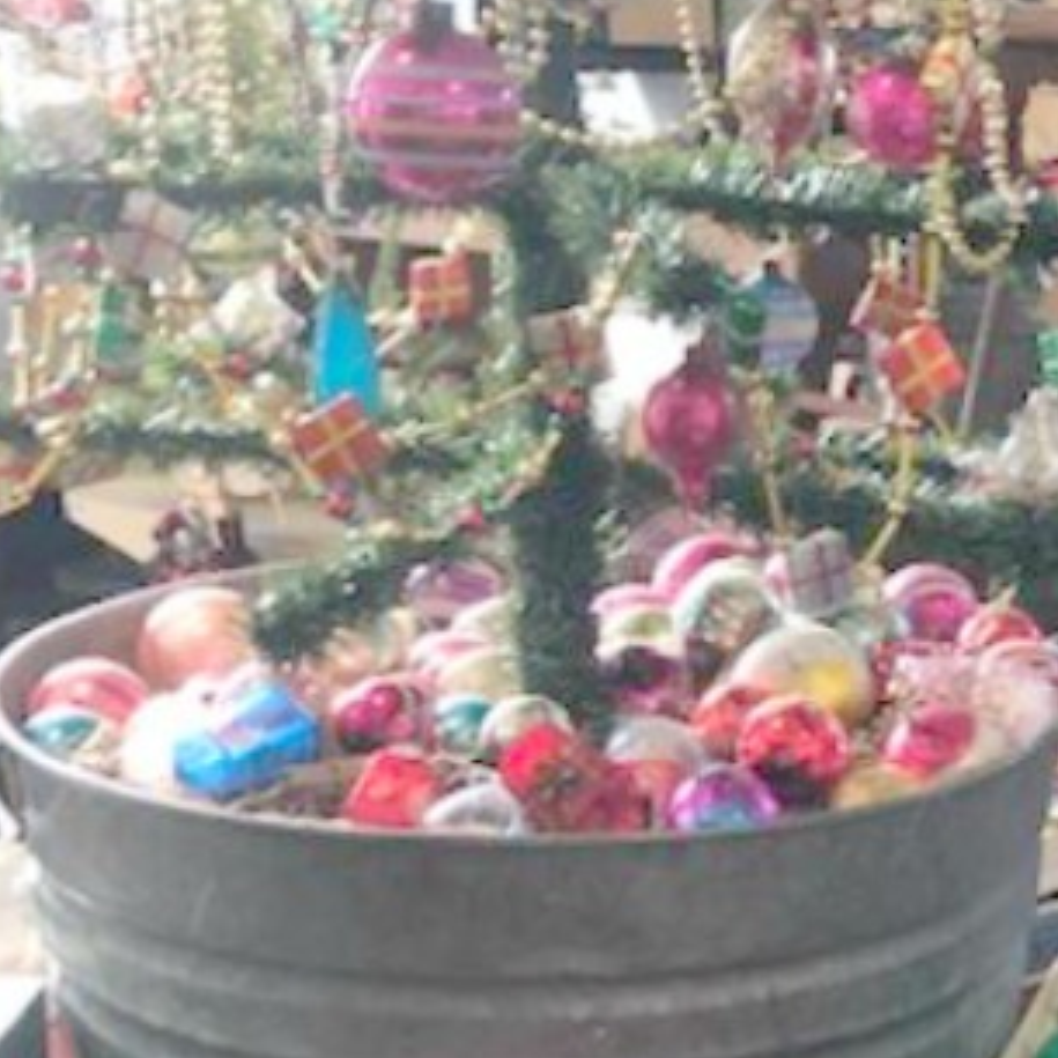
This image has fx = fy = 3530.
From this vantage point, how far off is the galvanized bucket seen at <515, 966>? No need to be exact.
Looks like 162 centimeters.
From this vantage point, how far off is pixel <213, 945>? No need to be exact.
Looks like 164 centimeters.
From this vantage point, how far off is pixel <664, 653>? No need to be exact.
Looks like 188 centimeters.
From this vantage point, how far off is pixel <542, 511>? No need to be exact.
Looks like 177 centimeters.
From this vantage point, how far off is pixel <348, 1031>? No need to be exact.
Looks like 165 centimeters.
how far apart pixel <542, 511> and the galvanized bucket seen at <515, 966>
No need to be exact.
27 centimeters or so.
